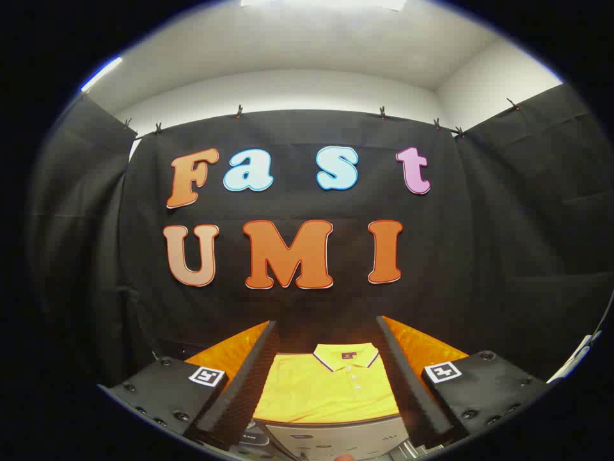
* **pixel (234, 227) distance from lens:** 34.2 in
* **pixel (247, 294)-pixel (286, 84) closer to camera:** pixel (247, 294)
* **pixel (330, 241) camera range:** 34.3 in
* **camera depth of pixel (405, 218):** 35.2 in
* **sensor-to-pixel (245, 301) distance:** 33.2 in
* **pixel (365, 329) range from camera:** 33.0 in
